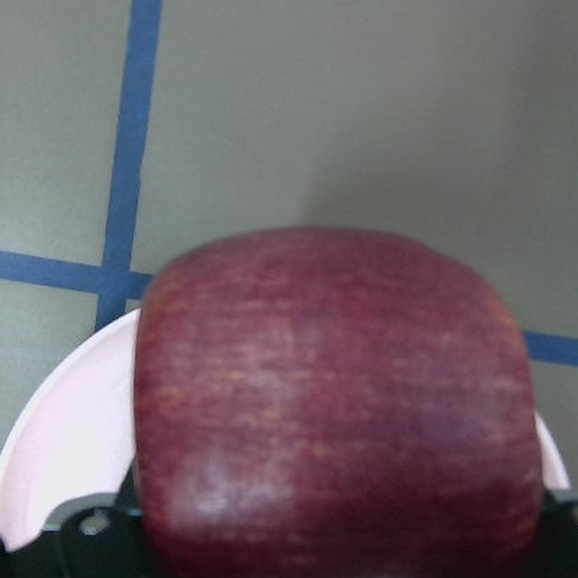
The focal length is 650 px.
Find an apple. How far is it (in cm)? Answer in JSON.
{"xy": [332, 426], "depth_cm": 9.6}
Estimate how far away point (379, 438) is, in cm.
9.7
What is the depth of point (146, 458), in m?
0.10
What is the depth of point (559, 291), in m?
0.23
